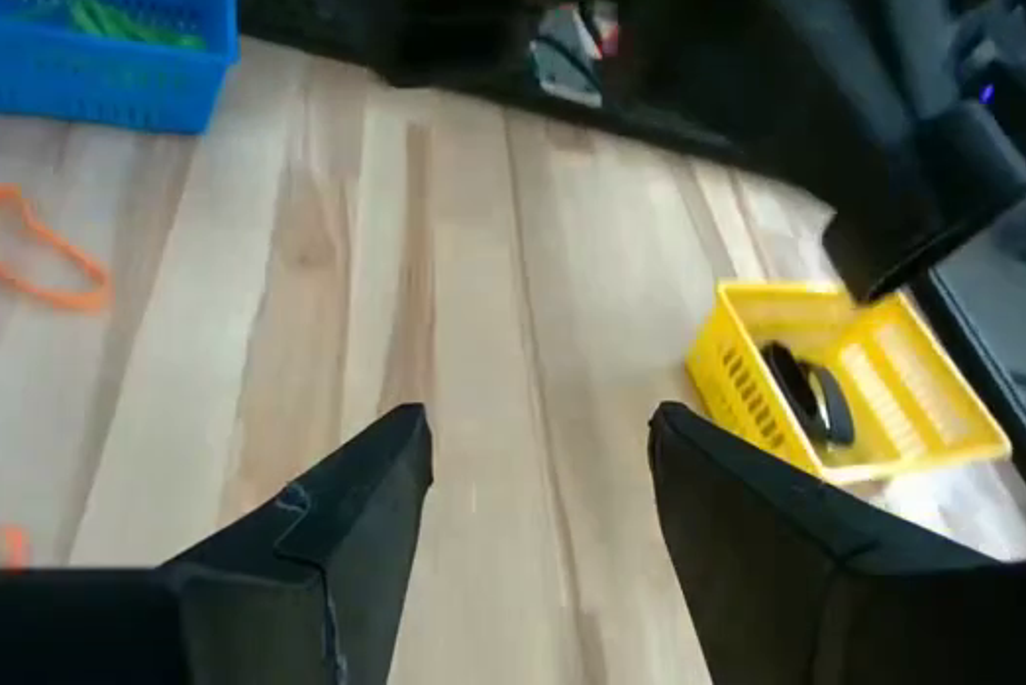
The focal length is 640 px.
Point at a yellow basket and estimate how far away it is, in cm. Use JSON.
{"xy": [926, 428], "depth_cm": 37.2}
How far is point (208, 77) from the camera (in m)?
0.31
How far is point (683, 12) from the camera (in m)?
0.14
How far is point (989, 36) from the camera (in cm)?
294.0
